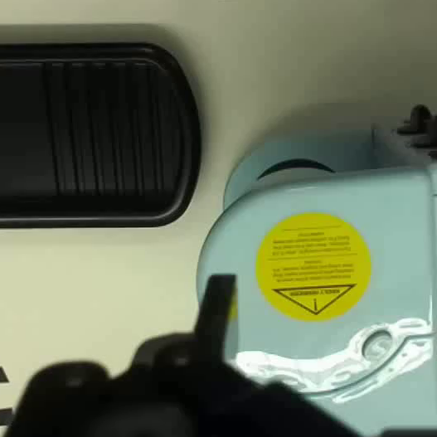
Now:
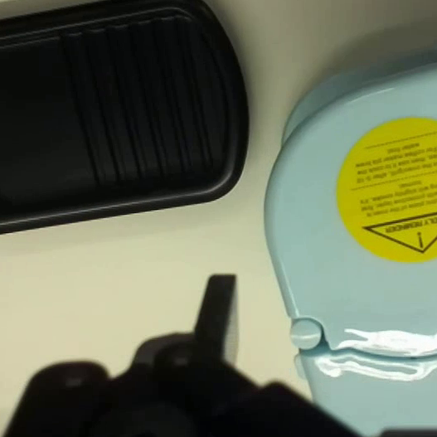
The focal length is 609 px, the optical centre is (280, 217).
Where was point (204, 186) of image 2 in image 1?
[154, 213]
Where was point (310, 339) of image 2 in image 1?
hidden
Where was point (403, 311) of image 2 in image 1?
[296, 356]
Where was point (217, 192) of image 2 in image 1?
[165, 219]
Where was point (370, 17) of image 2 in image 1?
[316, 91]
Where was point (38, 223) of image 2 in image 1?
[0, 224]
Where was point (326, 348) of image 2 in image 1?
hidden
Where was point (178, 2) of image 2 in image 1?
[151, 55]
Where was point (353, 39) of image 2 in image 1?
[300, 106]
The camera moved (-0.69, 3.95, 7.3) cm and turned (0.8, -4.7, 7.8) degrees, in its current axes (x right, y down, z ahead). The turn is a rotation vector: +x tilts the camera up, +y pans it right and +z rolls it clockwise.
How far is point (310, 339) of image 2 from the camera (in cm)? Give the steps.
Same point in image 1: hidden, so can't triangulate
Depth by eye ≈ 29.1 cm
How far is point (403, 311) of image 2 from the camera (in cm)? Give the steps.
Same point in image 1: (296, 356)
Lens distortion: small
With the camera's turn undone = (296, 356) rotated by (-0.8, 4.7, -7.8) degrees = (366, 359)
Parallax in y = 359 - 311 = 48 px
Pixels from centre = 359 - 217 = 142 px
Depth = (focal length × move down - pixels from centre × move ahead) / parallax = (609 × 3.95 - 142 × 7.3) / 48 = (2405.55 - 1036.6) / 48 = 1368.95 / 48 = 28.5 cm
